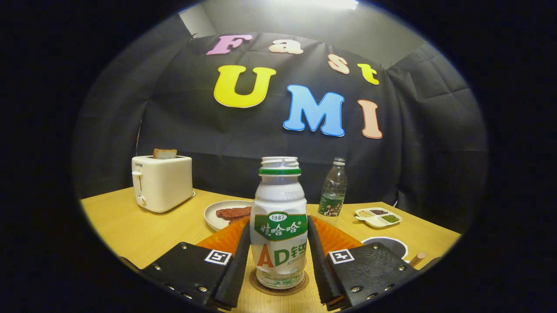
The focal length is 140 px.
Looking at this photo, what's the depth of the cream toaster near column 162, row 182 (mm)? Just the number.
259

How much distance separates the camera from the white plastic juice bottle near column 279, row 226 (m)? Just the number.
0.100

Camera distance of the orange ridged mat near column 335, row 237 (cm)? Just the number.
9.2

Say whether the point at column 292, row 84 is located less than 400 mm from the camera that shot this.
Nope

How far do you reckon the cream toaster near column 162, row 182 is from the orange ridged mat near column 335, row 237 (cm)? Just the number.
38.3

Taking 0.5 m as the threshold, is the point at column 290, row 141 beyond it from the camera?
Yep

